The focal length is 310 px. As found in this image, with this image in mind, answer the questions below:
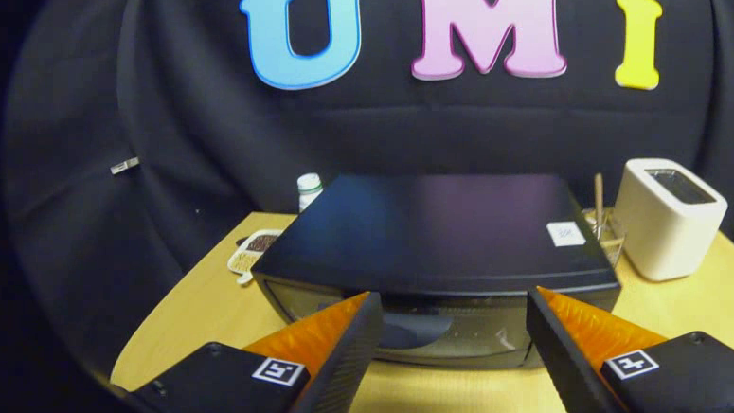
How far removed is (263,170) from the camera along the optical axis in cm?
89.4

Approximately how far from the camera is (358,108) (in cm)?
76.1

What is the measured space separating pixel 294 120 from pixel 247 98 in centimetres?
16.6

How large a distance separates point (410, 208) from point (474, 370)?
0.230 m

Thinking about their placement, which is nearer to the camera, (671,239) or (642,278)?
(671,239)

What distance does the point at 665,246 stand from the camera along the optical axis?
0.278 meters

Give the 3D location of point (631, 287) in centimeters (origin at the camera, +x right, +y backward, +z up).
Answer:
(37.1, -32.3, -15.9)

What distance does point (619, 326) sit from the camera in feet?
0.269

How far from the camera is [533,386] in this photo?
252 millimetres

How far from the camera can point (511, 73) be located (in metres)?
0.628

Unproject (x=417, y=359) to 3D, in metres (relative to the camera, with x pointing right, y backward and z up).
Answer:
(0.040, -0.295, -0.190)

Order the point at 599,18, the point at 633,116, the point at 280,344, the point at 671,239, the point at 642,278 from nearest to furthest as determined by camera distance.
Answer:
the point at 280,344 < the point at 671,239 < the point at 642,278 < the point at 599,18 < the point at 633,116

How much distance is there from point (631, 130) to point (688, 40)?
0.434 meters

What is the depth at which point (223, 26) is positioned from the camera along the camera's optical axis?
0.710 m

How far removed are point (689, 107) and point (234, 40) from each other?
1.431 m

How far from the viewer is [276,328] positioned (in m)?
0.425

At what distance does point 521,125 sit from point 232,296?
786mm

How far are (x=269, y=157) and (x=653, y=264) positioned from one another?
3.092 ft

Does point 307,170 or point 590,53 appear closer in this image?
point 590,53

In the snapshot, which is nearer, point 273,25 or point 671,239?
point 671,239

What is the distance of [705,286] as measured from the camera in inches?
9.54

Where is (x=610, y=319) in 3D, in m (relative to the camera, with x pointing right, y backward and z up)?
(0.091, -0.089, -0.058)

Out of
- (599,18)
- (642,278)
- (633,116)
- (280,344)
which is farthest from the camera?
(633,116)
